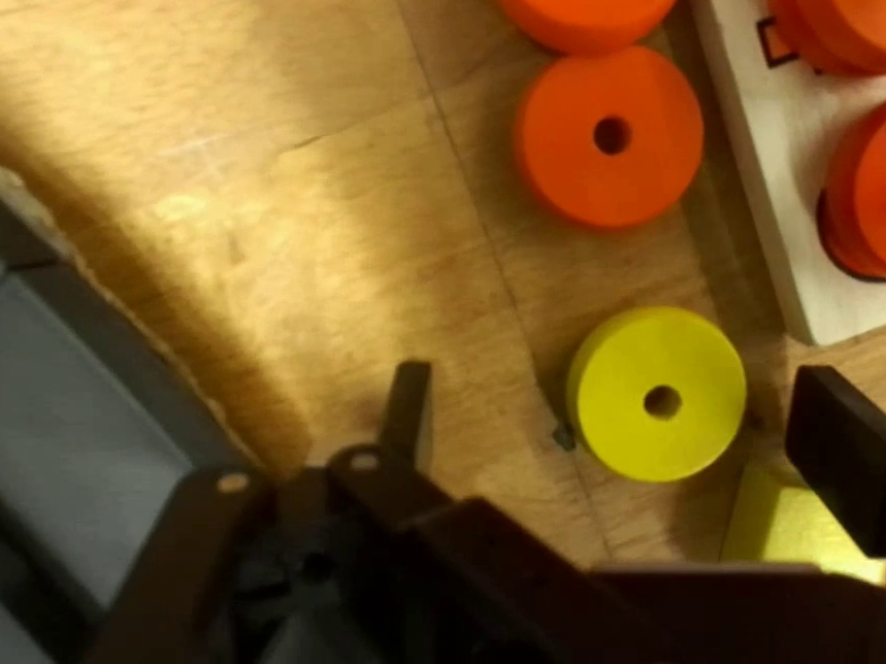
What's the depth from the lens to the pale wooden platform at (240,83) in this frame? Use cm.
15.1 cm.
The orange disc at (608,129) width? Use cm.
3.7 cm.
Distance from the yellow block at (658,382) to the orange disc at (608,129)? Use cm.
5.2 cm.
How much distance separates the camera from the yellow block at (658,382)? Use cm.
15.2 cm.
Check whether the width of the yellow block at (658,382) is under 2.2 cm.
No.
